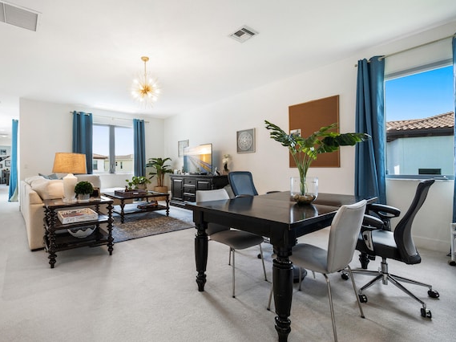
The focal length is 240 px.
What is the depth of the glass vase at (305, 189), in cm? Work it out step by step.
Edges: (290, 190), (318, 190)
True span ≈ 25.0 cm
Span in the image = 318 - 290 = 28 px
Depth = focal length * true span / span in the image = 240 * 25.0 / 28 = 214.3 cm
